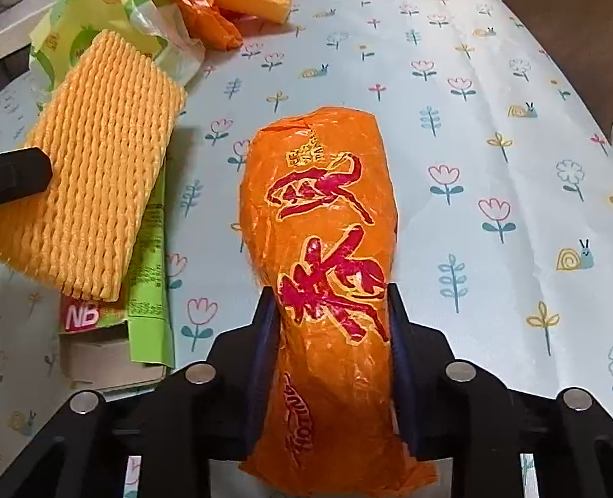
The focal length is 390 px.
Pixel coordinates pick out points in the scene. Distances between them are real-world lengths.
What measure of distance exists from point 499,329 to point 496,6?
28.7 cm

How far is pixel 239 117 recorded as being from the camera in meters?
0.231

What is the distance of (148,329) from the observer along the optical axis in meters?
0.148

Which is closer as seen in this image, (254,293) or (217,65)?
(254,293)

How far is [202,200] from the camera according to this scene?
0.651 feet

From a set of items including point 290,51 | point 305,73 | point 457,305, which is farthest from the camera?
point 290,51

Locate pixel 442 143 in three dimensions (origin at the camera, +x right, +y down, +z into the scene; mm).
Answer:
(69, -53, 188)

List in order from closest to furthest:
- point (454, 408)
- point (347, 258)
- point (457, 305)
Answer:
1. point (454, 408)
2. point (347, 258)
3. point (457, 305)

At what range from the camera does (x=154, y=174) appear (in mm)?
171

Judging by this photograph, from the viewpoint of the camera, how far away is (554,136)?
0.176 metres

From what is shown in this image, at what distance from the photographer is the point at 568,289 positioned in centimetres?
13.3

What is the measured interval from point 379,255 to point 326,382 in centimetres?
4.0

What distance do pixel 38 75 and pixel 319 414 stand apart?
0.350 m

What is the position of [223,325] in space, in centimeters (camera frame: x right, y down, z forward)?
(-3.4, 3.2, 15.8)

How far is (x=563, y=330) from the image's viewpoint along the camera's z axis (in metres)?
0.126

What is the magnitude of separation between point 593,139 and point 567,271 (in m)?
0.091

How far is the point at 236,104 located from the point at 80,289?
0.516ft

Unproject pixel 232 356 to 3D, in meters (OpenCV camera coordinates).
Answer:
(-0.017, 0.025, 0.089)

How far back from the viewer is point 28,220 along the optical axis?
0.128 m

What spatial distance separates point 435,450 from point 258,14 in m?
0.311

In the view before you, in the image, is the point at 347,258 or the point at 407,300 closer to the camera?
the point at 347,258

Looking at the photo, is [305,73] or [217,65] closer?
[305,73]

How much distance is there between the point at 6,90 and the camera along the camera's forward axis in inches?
16.36
